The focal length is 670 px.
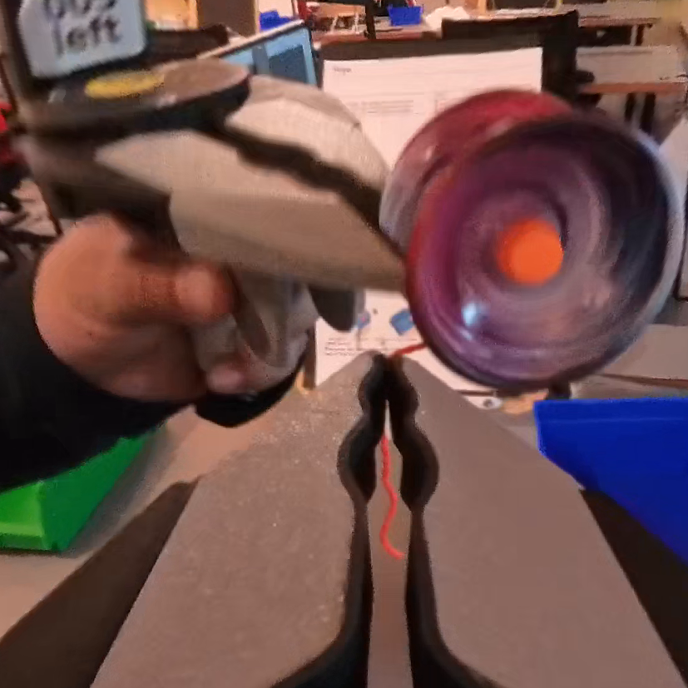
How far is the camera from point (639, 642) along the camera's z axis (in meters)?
0.067

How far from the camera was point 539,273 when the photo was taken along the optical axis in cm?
13.8

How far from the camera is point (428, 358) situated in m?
0.856

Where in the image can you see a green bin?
(7, 507)

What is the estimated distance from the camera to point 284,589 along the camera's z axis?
7.7cm

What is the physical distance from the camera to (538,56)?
88.2cm

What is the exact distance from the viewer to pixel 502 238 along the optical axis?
13.6 centimetres

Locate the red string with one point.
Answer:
[390,491]

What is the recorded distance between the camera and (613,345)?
0.141 meters
